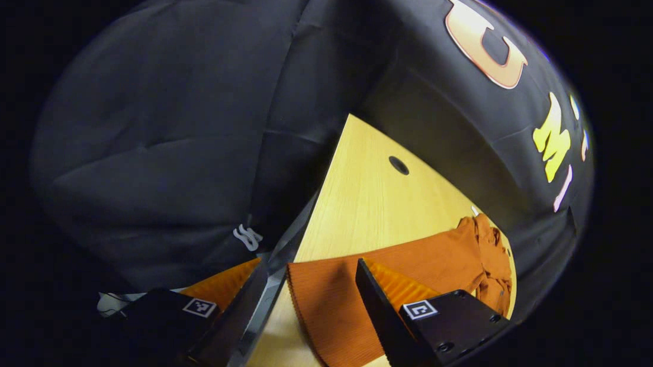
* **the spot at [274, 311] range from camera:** 10 cm
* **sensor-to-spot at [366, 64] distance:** 35 cm
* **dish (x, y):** no dish in this image
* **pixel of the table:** [366, 206]
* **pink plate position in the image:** no pink plate visible
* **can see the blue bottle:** no
